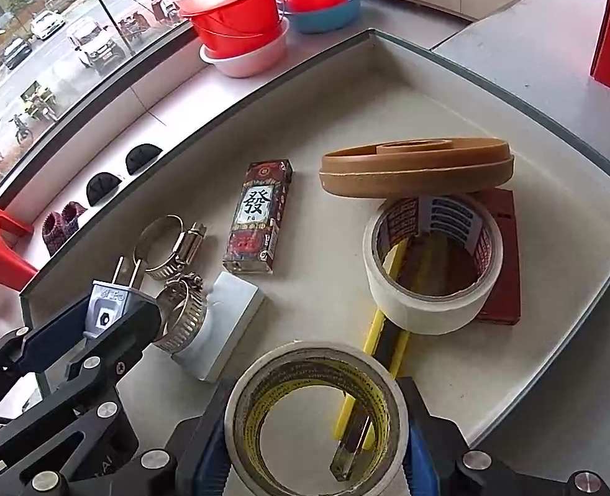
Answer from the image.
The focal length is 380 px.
the surface at (375,107) camera range (centimeters): 23.3
the surface at (473,33) camera range (centimeters): 26.7
the surface at (440,115) camera range (centimeters): 21.9
the surface at (504,230) camera range (centimeters): 15.9
the surface at (505,117) camera range (centimeters): 18.6
